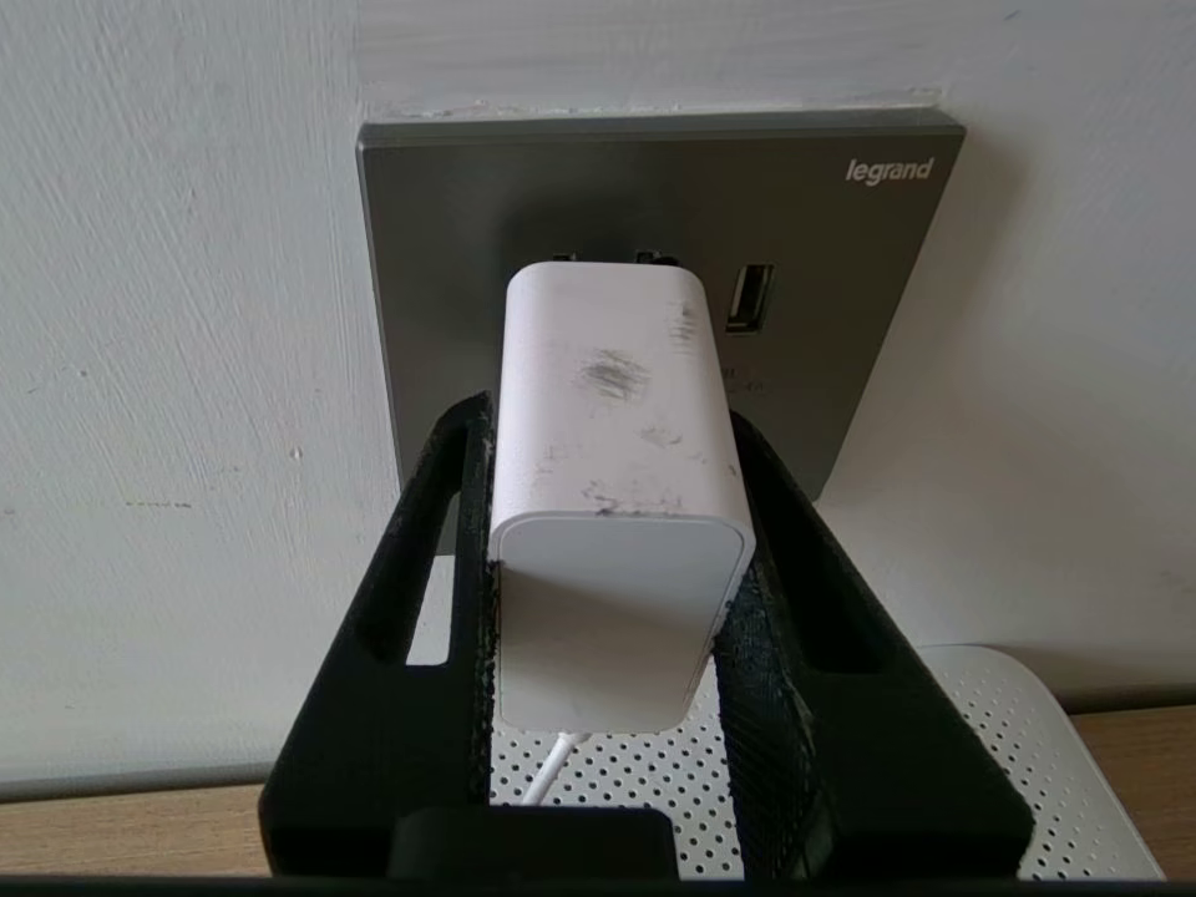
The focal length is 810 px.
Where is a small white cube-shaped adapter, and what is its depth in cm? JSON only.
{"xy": [619, 508], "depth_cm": 8.6}
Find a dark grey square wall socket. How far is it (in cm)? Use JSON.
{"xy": [780, 201], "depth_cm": 12.0}
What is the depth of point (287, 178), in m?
0.124
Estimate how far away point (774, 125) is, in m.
0.114
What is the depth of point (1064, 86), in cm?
12.4
